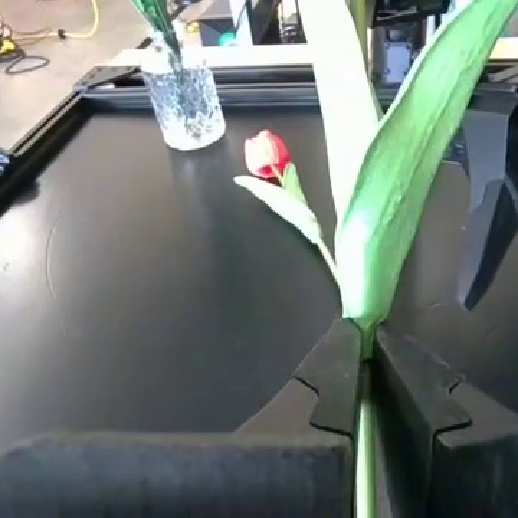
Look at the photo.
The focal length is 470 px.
**the long leaf at column 376, row 225 vs the vase, which is further away**
The vase.

**How broad is the vase? (Unit: millimetres)**
Around 60 millimeters.

**Need to know how long the vase is before moving on. (Unit: millimetres)**
Around 92 millimeters.

